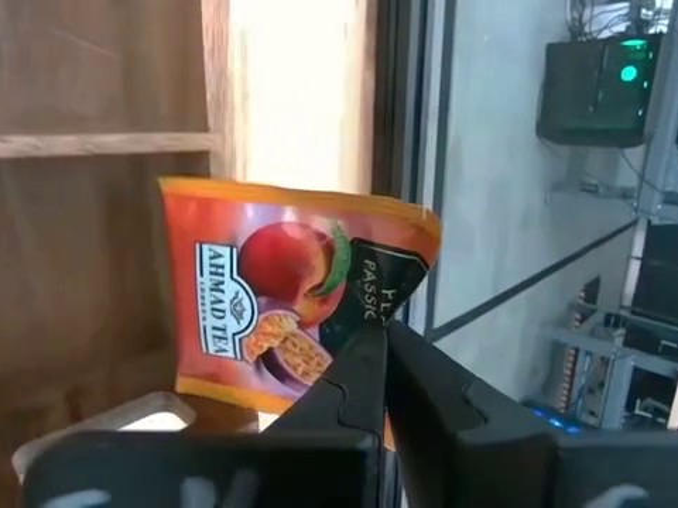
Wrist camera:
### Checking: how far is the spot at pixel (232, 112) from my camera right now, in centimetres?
17.5 cm.

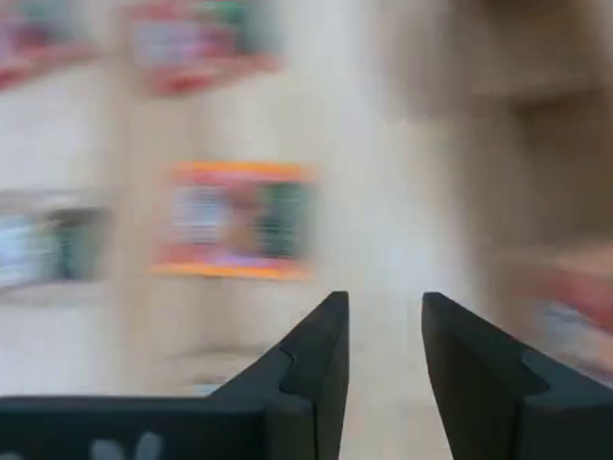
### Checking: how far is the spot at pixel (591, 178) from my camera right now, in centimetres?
21.1 cm.

